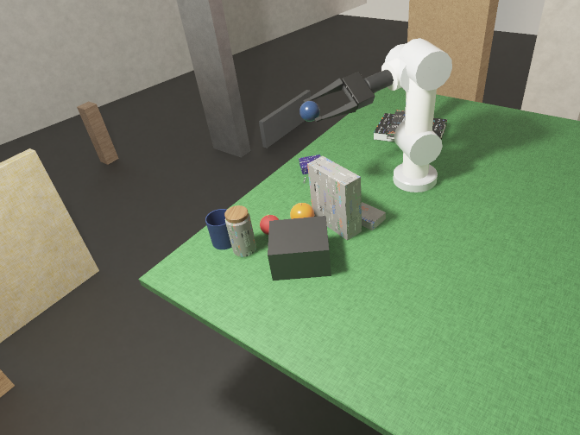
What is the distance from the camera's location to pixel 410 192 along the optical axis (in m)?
1.48

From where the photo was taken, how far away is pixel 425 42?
125.8 centimetres

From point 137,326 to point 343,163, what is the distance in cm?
135.8

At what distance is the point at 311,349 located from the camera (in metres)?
1.06

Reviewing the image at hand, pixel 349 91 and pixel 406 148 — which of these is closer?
pixel 349 91

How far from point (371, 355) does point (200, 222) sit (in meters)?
2.02

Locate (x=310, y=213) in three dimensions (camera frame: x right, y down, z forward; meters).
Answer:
(0.062, -0.012, 1.368)

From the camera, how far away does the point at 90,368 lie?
212.5 centimetres

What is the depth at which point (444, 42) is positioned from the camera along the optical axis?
2.43 m

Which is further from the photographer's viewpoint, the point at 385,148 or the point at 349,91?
the point at 385,148

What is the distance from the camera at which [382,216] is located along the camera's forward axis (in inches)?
53.77

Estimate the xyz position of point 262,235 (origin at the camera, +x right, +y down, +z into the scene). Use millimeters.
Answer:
(-82, 54, 1395)

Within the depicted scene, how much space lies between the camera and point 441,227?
133.0cm

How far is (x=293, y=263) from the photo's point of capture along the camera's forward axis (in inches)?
47.23

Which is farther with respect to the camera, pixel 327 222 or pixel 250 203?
pixel 250 203

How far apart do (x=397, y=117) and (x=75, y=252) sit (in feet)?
5.93

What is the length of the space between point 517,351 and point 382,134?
0.98 metres
